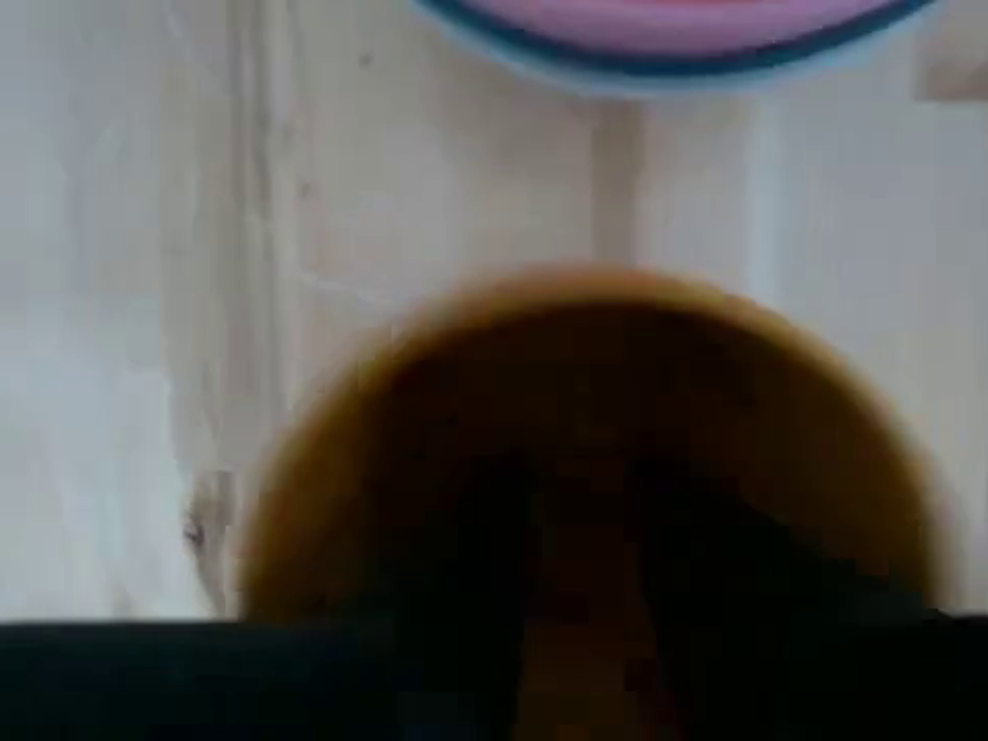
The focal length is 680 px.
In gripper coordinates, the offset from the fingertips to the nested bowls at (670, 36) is 0.012 m to the right, 0.067 m up and 0.016 m forward.
